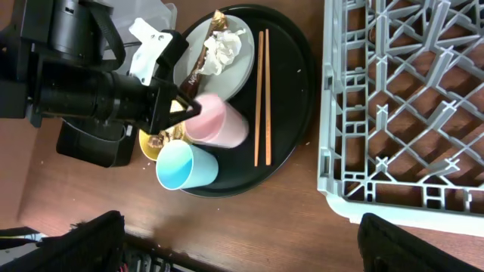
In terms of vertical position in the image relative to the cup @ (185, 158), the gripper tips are further down.
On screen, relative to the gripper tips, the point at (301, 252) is lower.
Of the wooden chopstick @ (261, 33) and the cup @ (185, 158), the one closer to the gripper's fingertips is the cup.
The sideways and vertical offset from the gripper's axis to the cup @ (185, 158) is 3.7 inches to the left and 5.3 inches down.
